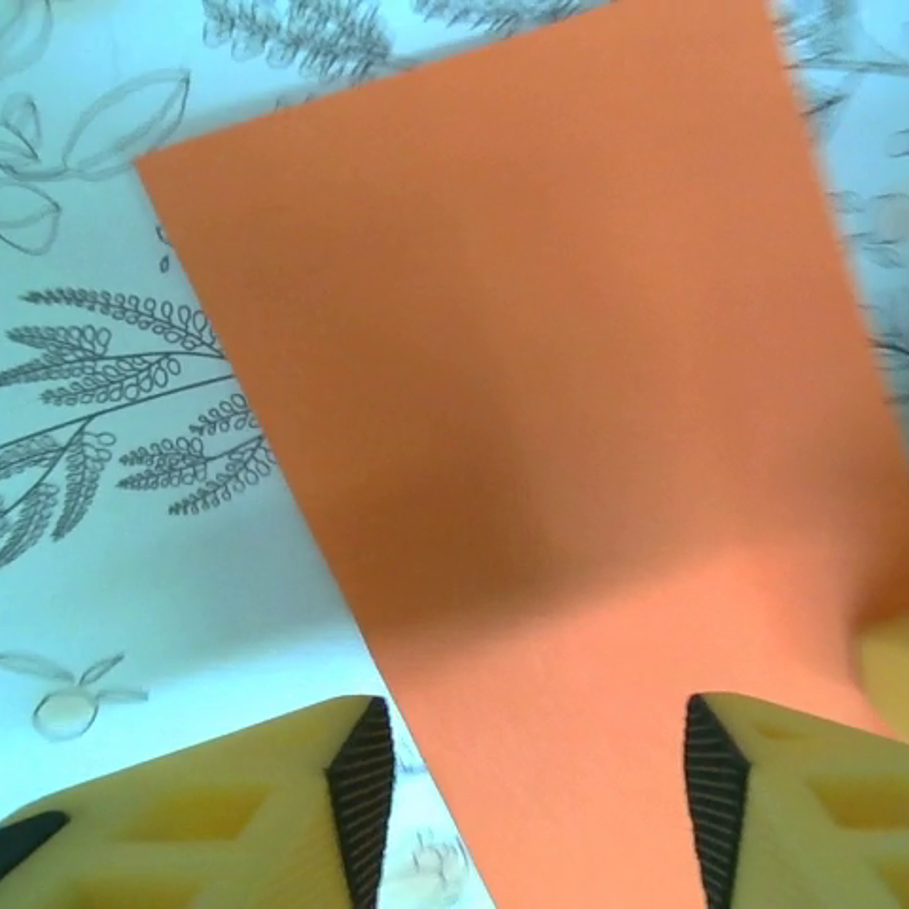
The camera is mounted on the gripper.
Is the paper near (538, 417) less than 2.3 cm from the gripper's fingertips? True or false?
False
